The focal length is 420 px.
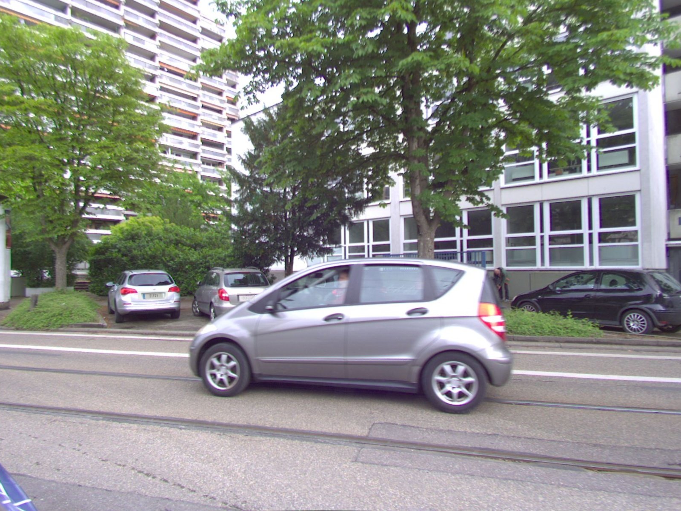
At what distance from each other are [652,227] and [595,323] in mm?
15481

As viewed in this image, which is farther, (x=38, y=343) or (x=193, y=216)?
(x=193, y=216)

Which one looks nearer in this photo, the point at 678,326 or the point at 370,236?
the point at 678,326

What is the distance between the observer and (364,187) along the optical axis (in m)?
16.5

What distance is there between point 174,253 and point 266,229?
432 cm

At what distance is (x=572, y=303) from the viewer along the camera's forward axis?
159 inches

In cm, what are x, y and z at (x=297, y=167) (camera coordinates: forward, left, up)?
(1114, 114, 224)

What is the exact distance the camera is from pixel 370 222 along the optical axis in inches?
973

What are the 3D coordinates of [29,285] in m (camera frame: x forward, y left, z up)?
(20.65, 15.57, -1.47)

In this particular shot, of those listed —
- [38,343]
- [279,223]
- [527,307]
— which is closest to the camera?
[527,307]

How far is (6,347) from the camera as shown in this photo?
798 cm

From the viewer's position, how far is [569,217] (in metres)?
25.0

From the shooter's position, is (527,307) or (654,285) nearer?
(527,307)

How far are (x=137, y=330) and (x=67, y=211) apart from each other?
295 inches

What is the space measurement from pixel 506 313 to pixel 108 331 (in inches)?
392

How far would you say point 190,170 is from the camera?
59842mm

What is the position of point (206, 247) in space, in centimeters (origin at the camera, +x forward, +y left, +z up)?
(2123, 679, 39)

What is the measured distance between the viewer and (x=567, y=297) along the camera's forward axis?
415cm

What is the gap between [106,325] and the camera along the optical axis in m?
11.2

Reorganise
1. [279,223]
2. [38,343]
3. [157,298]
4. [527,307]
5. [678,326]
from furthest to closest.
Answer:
[279,223], [157,298], [678,326], [38,343], [527,307]

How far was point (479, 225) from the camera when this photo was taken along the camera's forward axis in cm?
2759

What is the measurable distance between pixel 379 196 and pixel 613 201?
455 inches

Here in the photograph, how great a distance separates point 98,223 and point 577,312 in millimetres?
54767
